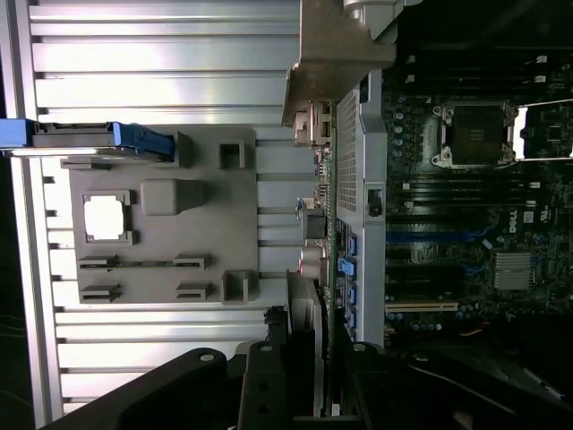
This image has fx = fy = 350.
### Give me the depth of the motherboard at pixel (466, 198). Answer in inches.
16 inches.

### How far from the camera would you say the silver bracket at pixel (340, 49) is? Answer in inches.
3 inches.

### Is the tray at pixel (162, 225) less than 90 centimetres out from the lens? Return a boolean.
True

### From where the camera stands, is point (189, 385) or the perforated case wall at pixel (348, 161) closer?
Point (189, 385).

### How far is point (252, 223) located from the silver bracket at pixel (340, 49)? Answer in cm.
34 centimetres.

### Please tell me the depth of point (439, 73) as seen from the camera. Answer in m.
0.39 metres.

